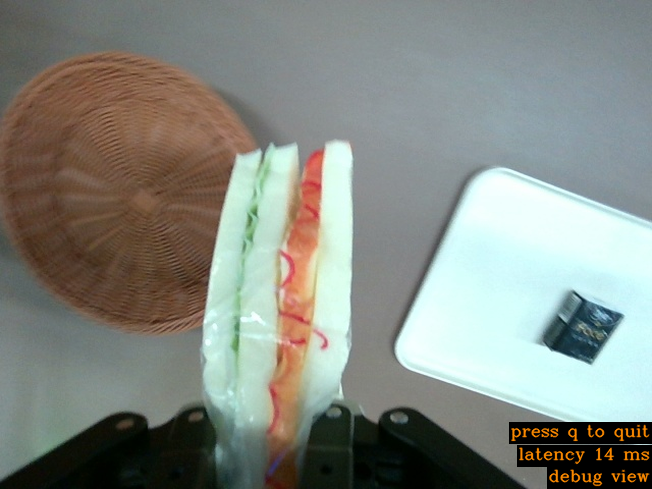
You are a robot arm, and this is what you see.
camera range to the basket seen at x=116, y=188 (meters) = 0.442
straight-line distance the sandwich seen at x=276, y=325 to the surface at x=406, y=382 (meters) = 0.440
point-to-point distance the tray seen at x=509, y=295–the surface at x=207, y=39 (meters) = 0.440
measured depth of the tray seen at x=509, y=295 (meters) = 0.469
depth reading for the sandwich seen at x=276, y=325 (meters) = 0.116
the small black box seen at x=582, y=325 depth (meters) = 0.447
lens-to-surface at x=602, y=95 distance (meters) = 0.401
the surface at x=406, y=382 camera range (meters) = 0.513
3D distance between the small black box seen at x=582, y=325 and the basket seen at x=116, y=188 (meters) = 0.550
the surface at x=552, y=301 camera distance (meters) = 0.468
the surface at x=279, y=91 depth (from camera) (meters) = 0.415
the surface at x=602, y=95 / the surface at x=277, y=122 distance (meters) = 0.336
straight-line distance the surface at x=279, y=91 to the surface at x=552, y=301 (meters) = 0.395
